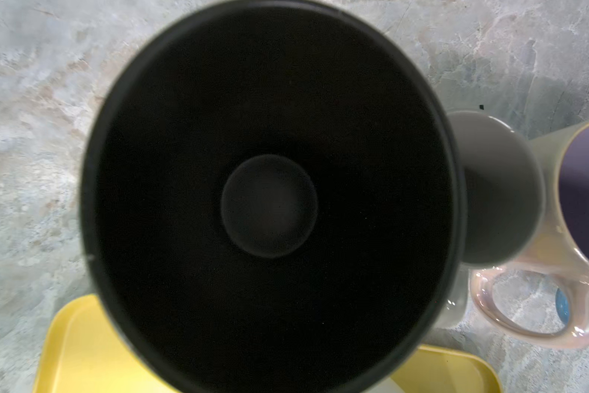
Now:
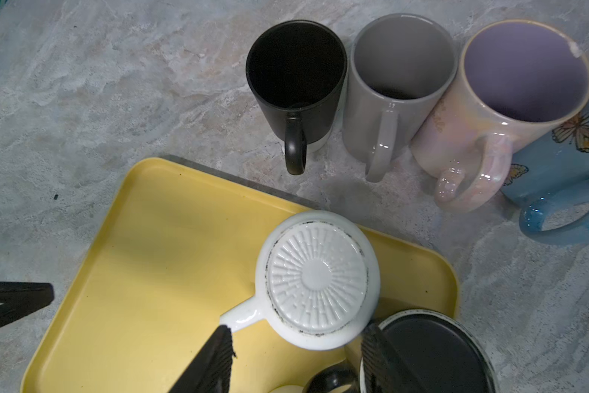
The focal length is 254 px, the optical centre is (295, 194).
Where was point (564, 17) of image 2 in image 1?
[574, 28]
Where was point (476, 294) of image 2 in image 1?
[512, 382]
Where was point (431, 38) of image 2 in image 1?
[500, 140]
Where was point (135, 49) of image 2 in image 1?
[7, 100]
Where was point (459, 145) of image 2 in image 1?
[521, 267]
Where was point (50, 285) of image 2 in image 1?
moved
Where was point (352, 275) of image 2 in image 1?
out of view
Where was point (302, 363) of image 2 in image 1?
out of view
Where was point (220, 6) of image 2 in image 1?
[139, 17]
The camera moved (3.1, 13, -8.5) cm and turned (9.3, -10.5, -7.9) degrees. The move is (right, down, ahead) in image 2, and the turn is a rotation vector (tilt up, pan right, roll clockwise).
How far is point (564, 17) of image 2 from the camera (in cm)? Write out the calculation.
Match in image 1: (574, 28)
Lens distortion: small, but non-square pixels can throw off triangulation
Depth ≈ 32.5 cm
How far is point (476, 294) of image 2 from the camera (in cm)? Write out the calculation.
Match in image 1: (512, 382)
Lens distortion: small, but non-square pixels can throw off triangulation
Depth ≈ 24.8 cm
